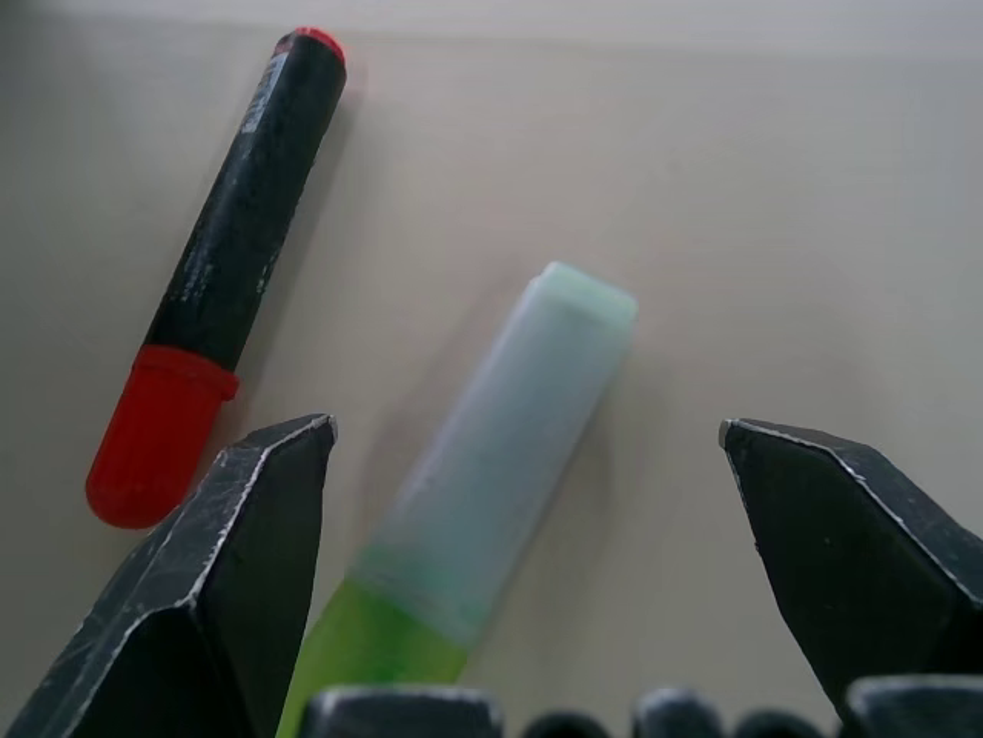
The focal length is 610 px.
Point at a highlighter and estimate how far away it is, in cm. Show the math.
Position in the image: (501, 475)
Opposite edges: (406, 486), (520, 559)
Apparent size = sqrt((520 - 406)^2 + (559 - 486)^2) = 135 px
Real size ≈ 2.6 cm
Distance = focal length * real size / apparent size = 610 * 2.6 / 135 = 11.7 cm
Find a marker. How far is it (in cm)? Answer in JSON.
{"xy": [215, 291], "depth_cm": 12.6}
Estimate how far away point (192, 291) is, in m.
0.125
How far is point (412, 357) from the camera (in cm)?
13.5
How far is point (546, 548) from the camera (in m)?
0.121
